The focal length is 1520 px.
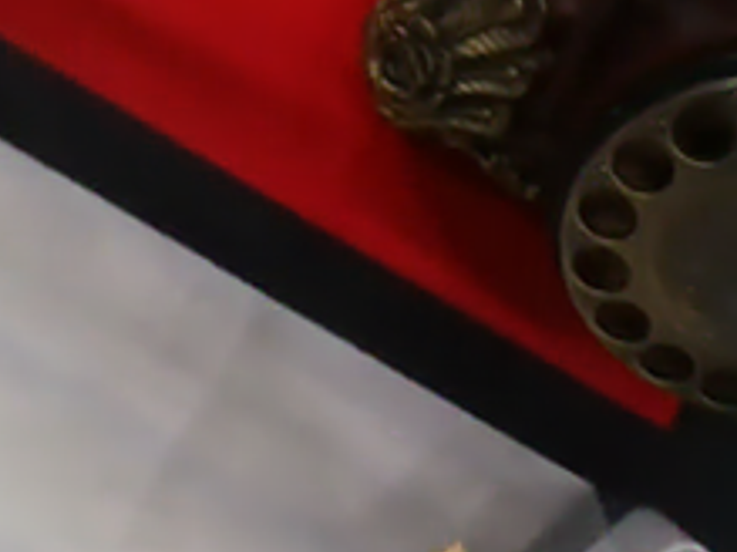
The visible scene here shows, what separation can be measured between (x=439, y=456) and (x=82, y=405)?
0.281 feet

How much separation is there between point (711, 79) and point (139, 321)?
15.8cm

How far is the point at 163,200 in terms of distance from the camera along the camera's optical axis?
0.365 m

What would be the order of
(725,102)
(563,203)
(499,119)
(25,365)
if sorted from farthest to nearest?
(25,365)
(499,119)
(563,203)
(725,102)

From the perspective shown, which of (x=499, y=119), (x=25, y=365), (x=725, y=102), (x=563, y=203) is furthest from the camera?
(x=25, y=365)

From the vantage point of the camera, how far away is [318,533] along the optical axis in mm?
367

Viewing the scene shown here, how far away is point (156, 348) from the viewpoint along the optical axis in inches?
14.37

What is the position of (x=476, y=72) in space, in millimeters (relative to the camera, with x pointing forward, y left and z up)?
(322, -23, 43)

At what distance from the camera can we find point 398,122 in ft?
1.121

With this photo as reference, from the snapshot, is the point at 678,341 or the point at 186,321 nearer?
the point at 678,341

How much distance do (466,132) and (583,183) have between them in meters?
0.055

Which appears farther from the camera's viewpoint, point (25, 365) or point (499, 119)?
point (25, 365)

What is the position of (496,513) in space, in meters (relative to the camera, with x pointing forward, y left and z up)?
(0.369, -0.031, -0.058)

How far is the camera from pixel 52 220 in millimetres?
364

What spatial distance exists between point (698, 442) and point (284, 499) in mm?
103

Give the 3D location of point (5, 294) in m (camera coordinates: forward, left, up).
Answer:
(0.363, 0.085, -0.004)

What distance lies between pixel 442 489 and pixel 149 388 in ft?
0.244

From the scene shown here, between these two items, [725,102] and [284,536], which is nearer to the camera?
[725,102]

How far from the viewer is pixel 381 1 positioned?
33.3 centimetres

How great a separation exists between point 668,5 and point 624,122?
2.7 cm

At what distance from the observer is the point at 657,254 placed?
29.0cm

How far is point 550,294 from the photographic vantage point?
36.9 centimetres

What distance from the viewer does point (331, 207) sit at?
366 millimetres
